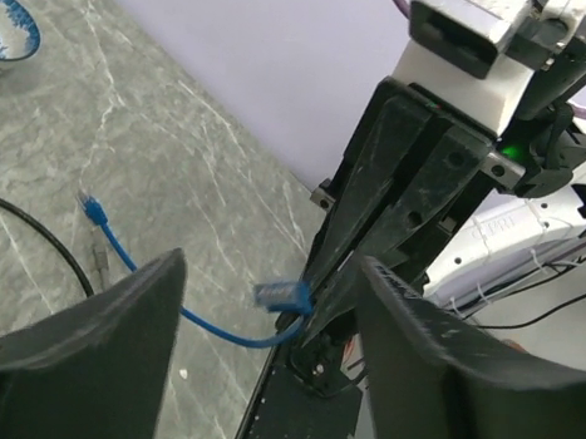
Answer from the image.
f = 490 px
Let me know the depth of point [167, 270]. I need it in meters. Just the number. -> 0.132
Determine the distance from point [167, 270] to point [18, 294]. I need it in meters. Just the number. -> 0.318
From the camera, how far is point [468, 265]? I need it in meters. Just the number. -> 0.522
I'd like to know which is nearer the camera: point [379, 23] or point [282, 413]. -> point [282, 413]
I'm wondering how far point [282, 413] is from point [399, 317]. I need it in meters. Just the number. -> 0.445
